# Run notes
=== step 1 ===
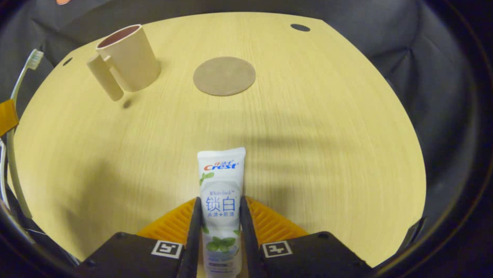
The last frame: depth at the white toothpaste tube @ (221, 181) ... 0.14 meters
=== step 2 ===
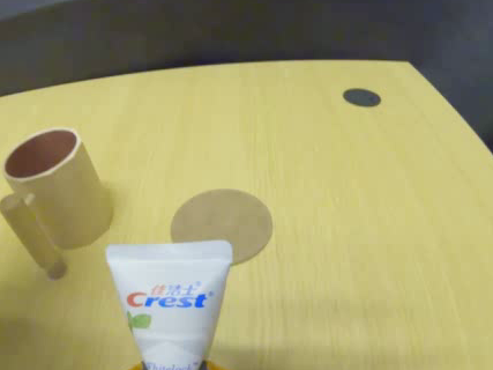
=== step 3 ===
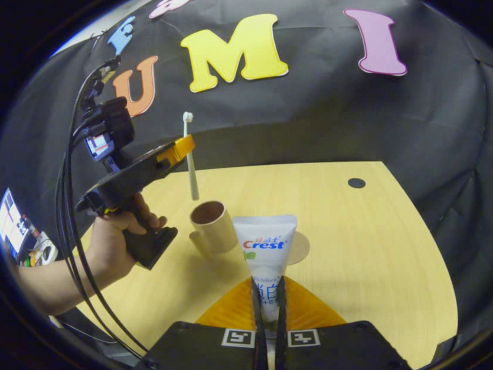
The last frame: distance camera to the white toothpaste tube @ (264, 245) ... 0.11 meters
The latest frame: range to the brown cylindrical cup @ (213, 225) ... 0.33 meters
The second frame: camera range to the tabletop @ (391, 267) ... 0.30 meters
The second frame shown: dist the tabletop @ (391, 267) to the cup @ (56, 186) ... 0.29 meters
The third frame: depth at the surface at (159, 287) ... 0.31 meters
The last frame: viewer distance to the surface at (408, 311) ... 0.15 meters
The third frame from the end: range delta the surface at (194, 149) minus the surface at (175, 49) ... -0.09 meters
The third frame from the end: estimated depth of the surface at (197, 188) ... 0.15 meters
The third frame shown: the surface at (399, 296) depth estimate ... 0.18 meters
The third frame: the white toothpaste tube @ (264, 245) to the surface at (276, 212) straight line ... 0.34 meters
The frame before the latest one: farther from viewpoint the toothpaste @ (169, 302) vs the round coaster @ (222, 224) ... The round coaster
